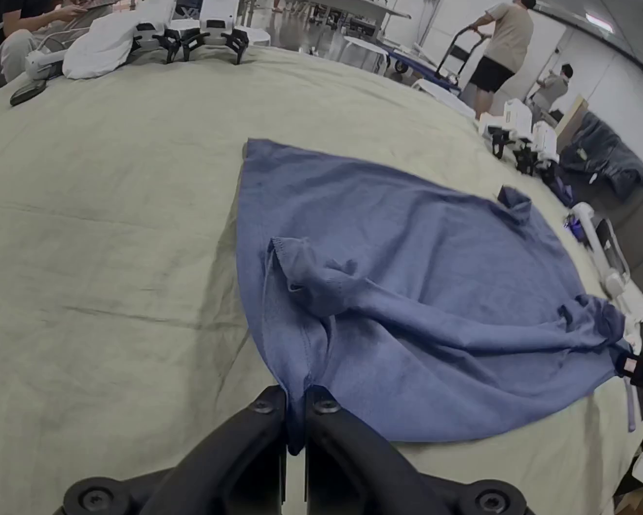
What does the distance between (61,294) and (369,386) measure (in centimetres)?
23.6

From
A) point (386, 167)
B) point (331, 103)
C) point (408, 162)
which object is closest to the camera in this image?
point (386, 167)

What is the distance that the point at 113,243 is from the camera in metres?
0.184

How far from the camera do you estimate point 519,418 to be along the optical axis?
186 millimetres

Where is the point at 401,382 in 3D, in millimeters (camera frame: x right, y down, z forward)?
(57, 85, 173)

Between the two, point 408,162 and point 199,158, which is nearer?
point 199,158

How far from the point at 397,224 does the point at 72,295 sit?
0.313m

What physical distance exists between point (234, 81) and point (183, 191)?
0.340m

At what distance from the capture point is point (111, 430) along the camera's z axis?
0.111 meters

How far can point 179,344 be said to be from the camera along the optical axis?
0.160 metres

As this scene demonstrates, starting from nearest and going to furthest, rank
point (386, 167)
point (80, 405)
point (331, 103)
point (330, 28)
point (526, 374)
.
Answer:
1. point (80, 405)
2. point (526, 374)
3. point (386, 167)
4. point (331, 103)
5. point (330, 28)

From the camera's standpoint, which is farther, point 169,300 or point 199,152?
point 199,152

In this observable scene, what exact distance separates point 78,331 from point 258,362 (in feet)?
0.436

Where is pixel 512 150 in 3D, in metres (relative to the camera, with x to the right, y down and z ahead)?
(0.607, -0.337, 0.702)

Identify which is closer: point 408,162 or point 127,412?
point 127,412

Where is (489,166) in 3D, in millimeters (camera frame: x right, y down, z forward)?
(412, -221, 573)

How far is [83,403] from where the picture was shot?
11.2cm

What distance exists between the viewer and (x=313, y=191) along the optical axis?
0.286 metres

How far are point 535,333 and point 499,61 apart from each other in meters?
3.928

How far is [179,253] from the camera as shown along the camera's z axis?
0.655ft

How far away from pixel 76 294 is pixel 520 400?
0.388 m

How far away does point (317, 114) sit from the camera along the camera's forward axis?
42.2cm

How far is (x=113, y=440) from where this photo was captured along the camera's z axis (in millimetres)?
108
